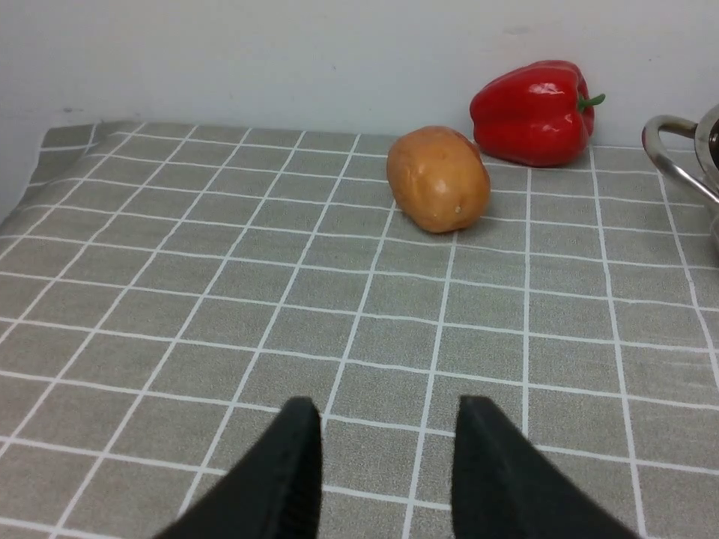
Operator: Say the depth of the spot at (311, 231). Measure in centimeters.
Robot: approx. 42.8 centimeters
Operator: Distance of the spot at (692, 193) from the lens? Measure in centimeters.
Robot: approx. 34.0 centimeters
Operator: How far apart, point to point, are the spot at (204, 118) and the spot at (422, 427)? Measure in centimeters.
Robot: approx. 35.4 centimeters
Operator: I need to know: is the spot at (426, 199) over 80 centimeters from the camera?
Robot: no
